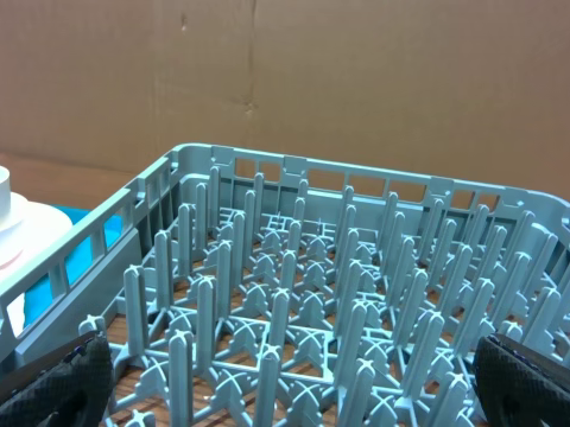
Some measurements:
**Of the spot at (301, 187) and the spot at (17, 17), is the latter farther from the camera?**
yes

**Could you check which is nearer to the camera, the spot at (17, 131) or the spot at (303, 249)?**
Pretty sure it's the spot at (303, 249).

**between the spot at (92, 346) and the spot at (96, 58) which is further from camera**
The spot at (96, 58), I'd say.

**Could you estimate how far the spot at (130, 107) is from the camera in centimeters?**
60.4 centimeters from the camera.

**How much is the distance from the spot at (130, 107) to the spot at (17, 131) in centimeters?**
Close to 21.6 centimeters.

